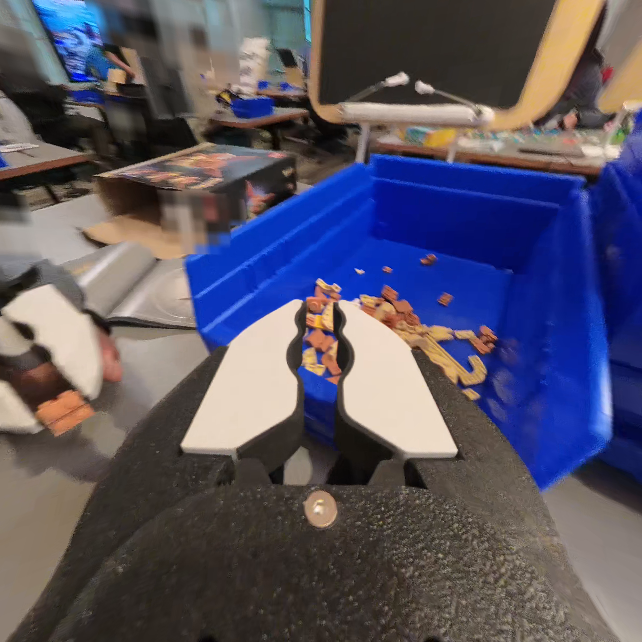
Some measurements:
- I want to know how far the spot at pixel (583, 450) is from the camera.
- It's 0.090 m away.
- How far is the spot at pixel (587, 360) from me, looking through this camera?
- Roughly 0.108 m.
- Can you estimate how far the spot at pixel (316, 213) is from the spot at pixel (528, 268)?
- Best guess: 0.214 m.
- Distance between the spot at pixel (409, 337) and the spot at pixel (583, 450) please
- roughly 0.142 m
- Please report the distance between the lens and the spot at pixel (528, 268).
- It's 0.262 m away.
